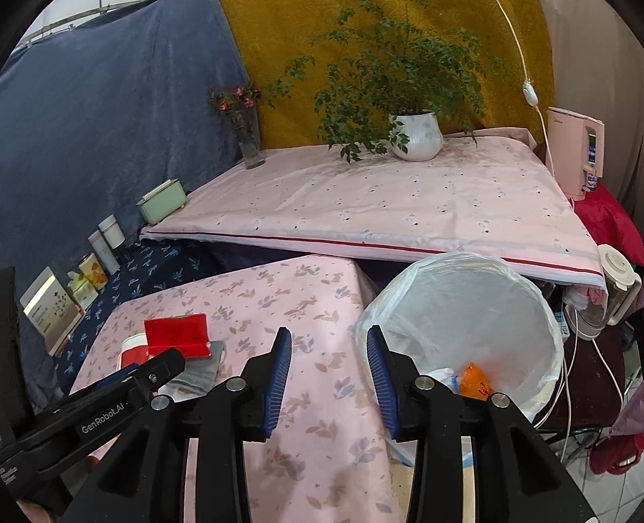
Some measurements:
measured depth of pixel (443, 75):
54 cm
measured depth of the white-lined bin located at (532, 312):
25 cm
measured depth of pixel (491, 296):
32 cm
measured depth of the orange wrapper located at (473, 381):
35 cm
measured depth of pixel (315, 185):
67 cm
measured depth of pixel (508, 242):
31 cm
